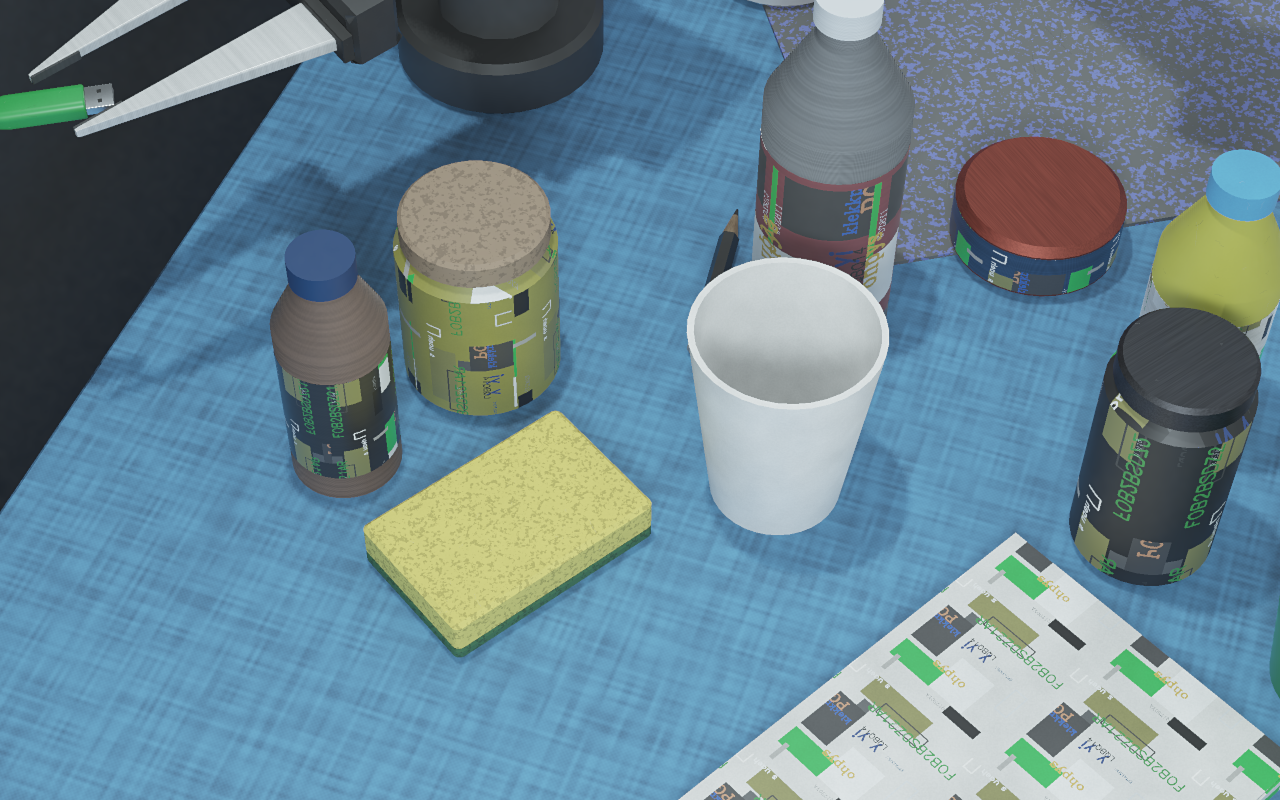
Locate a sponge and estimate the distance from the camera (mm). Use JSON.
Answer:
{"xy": [507, 532], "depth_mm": 1044}

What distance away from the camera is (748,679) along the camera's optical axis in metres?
1.025

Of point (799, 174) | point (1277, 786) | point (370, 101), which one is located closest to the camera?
point (1277, 786)

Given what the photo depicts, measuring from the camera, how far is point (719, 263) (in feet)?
3.837

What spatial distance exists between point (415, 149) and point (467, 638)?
0.319 metres

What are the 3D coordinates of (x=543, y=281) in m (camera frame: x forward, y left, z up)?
(1.064, 0.044, 0.054)

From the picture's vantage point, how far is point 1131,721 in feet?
3.281

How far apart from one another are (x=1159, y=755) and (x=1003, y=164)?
328 mm

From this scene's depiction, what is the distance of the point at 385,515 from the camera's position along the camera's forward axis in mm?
1049

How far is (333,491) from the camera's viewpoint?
1082 millimetres

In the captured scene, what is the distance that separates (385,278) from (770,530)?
244mm

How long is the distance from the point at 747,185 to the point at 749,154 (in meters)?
0.023

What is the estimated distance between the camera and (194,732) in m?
1.005

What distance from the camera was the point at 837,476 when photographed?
105.2cm

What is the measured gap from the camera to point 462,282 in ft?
3.425

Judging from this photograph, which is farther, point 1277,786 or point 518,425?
point 518,425

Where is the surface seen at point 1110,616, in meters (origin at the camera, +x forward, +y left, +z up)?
(1.034, -0.207, -0.095)

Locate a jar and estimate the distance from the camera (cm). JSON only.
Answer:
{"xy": [478, 287], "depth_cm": 104.6}

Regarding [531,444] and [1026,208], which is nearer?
[531,444]
